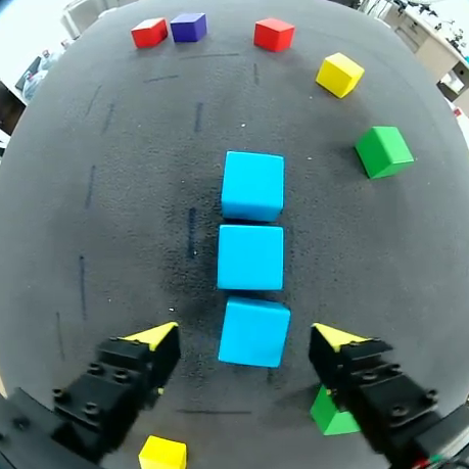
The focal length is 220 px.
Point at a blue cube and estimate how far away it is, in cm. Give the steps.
Location: (252, 180)
Edge pixels: (222, 183), (283, 189)
Apparent size = sqrt((283 - 222)**2 + (189 - 183)**2) = 61 px
True size ~ 3.0 cm
Depth = focal length * true size / apparent size = 220 * 3.0 / 61 = 10.8 cm
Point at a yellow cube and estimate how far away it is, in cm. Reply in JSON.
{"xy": [339, 74], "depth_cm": 12.3}
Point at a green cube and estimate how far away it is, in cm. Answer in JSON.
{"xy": [382, 149], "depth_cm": 11.2}
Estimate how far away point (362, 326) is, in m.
0.124
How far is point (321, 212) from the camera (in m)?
0.132
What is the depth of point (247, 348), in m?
0.091
